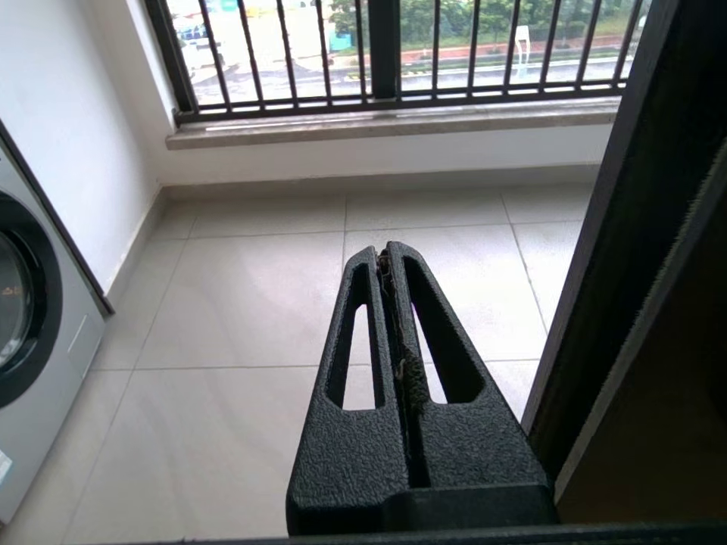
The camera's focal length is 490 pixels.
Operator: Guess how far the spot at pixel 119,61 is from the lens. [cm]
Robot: 151.2 centimeters.
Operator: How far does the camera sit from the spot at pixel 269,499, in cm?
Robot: 112.8 centimeters.
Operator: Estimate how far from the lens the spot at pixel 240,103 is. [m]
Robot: 1.744 meters.
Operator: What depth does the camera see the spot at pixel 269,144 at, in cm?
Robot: 171.2 centimeters.
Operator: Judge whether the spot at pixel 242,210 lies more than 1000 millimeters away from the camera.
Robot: Yes.
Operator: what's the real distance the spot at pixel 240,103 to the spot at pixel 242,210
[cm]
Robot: 38.1 centimeters.
